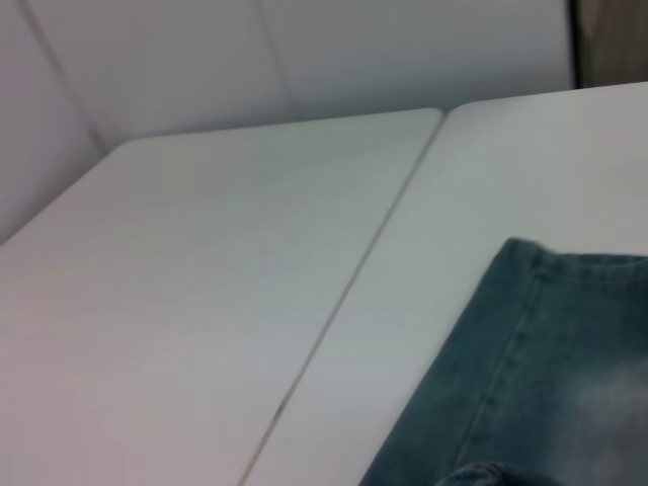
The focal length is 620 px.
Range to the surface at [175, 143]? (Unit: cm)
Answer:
100.1
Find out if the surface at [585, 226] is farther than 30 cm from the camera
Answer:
yes
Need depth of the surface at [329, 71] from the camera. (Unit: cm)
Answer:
88.8
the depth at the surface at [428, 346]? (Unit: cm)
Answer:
47.6
